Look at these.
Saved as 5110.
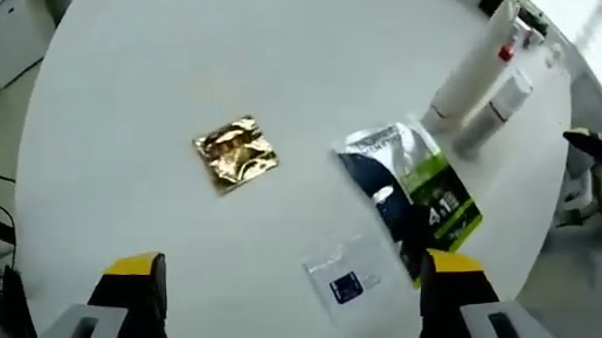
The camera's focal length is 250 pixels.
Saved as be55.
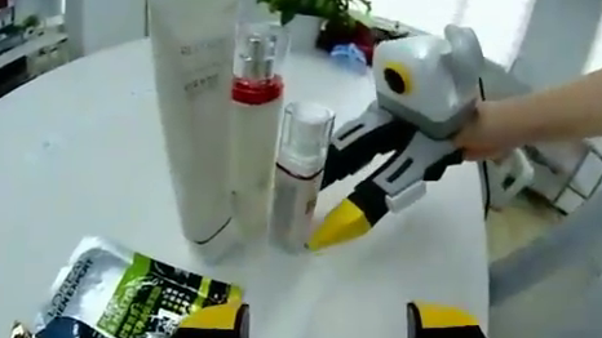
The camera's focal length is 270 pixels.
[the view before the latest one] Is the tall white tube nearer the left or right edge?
right
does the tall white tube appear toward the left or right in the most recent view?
left
